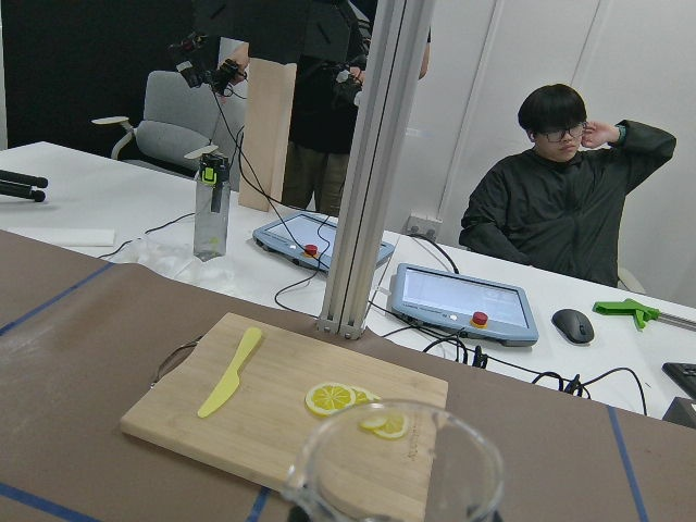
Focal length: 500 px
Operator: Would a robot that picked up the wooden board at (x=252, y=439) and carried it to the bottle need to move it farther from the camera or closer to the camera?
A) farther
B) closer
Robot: A
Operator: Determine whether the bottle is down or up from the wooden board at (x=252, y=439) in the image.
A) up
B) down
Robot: A
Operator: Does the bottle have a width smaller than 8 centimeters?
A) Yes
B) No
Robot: A
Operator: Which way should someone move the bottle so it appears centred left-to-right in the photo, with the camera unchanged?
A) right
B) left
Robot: A
